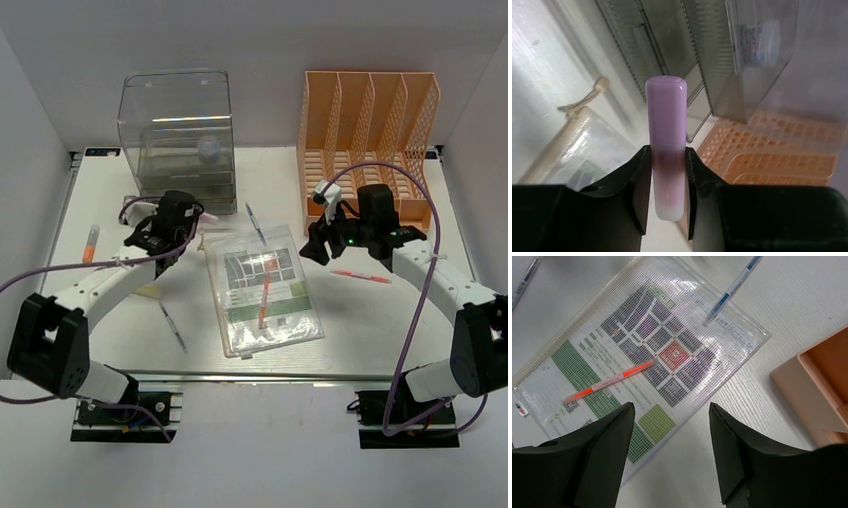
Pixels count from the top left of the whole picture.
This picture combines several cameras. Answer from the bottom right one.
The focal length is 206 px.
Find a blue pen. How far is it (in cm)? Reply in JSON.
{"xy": [735, 287], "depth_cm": 29.1}
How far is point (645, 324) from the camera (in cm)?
30.5
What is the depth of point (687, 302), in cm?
30.1
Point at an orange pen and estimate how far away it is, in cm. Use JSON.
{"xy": [611, 382], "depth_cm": 29.0}
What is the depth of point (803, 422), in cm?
25.4
